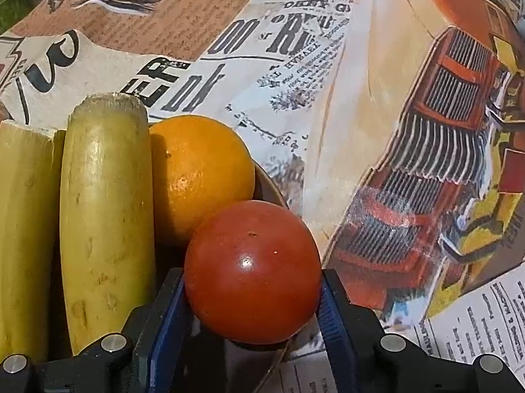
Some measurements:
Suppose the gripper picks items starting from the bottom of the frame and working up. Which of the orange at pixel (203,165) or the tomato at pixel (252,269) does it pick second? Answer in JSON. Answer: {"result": "the orange"}
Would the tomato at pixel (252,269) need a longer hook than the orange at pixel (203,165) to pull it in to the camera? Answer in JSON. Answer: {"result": "no"}
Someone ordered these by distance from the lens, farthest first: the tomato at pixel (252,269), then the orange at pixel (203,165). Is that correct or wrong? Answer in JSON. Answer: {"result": "wrong"}
